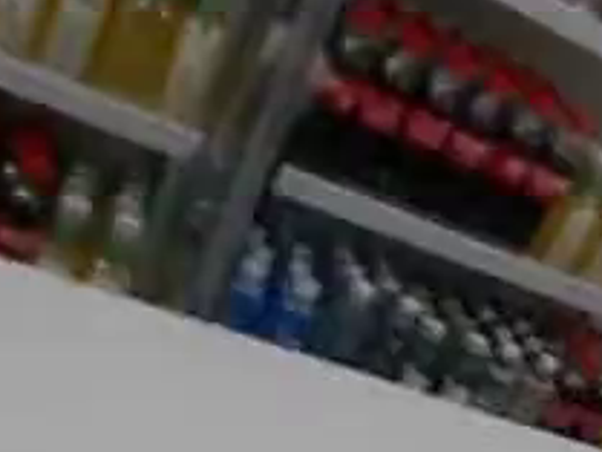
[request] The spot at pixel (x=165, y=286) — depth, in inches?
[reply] 50.3 inches.
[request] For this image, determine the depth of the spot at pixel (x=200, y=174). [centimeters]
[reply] 125.8 centimeters.
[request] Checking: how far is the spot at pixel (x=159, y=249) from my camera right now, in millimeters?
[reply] 1307 millimeters.
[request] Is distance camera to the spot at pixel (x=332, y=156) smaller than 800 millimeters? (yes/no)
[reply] No.
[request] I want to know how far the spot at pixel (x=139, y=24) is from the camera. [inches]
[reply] 48.6 inches.
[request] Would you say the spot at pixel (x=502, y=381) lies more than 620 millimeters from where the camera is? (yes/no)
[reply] Yes.
